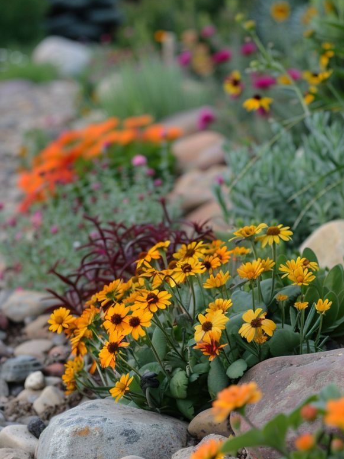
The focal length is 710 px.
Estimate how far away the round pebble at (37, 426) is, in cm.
257.2
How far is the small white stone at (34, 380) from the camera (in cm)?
289.8
